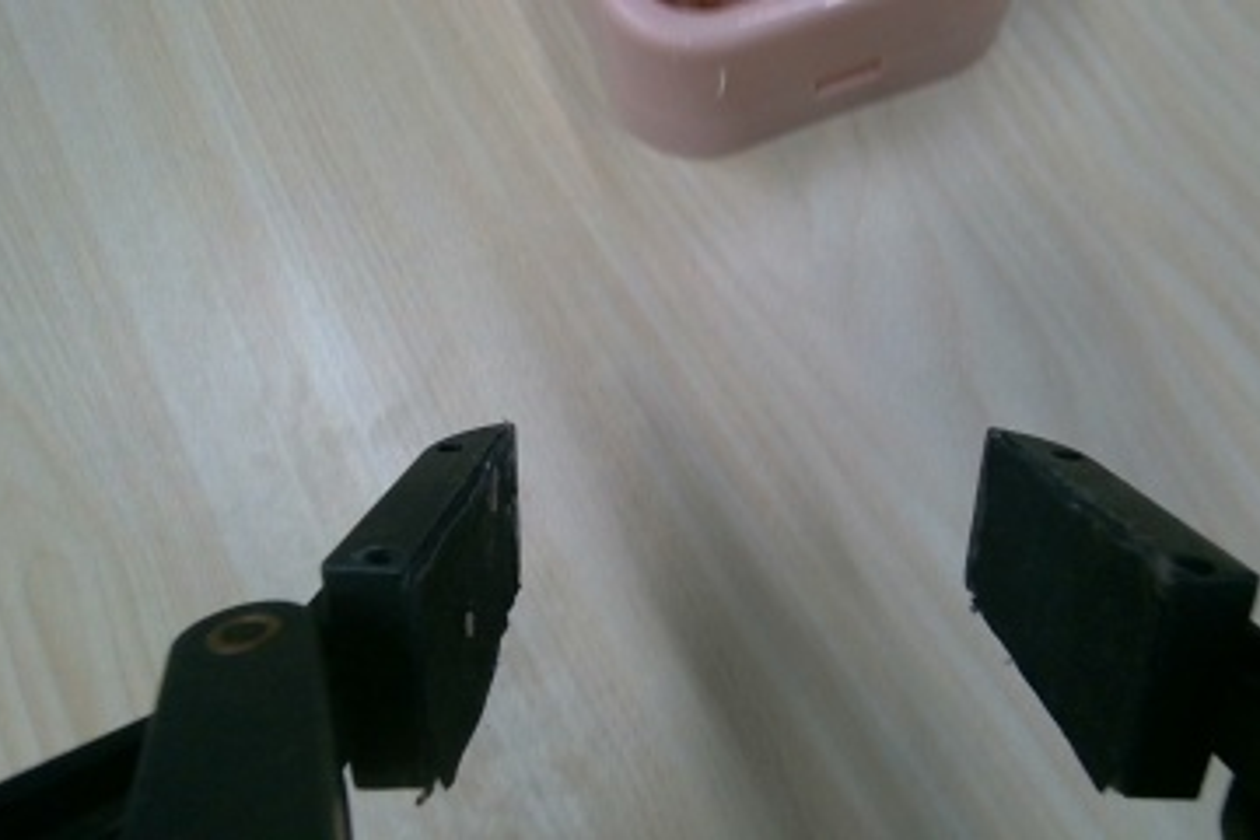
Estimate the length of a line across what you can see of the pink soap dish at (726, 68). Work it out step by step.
Real size ≈ 6.8 cm
Opposite edges: (607, 78), (936, 78)
Apparent size = 936 − 607 = 329 px
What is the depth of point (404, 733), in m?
0.07
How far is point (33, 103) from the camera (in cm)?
16.9
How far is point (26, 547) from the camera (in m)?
0.15
